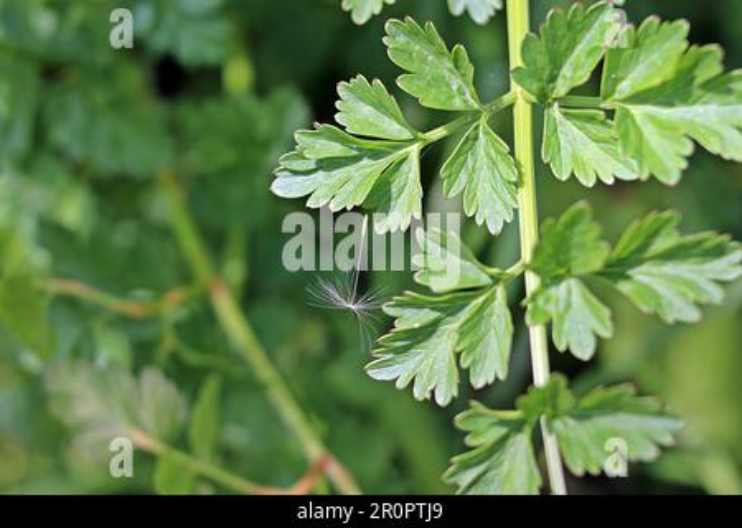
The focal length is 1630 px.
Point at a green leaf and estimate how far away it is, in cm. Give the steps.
Pixel: (604, 424)
Opposite edges: (530, 411), (671, 438)
Apparent span = √((671 − 530)² + (438 − 411)²) = 144 px
True span ≈ 1.6 cm
Depth = focal length × true span ÷ apparent span = 1630 × 1.6 ÷ 144 = 18.1 cm
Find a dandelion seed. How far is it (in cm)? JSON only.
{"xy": [350, 296], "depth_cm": 20.3}
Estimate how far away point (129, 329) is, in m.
0.251
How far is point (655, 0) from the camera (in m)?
0.278
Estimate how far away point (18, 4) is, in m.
0.251
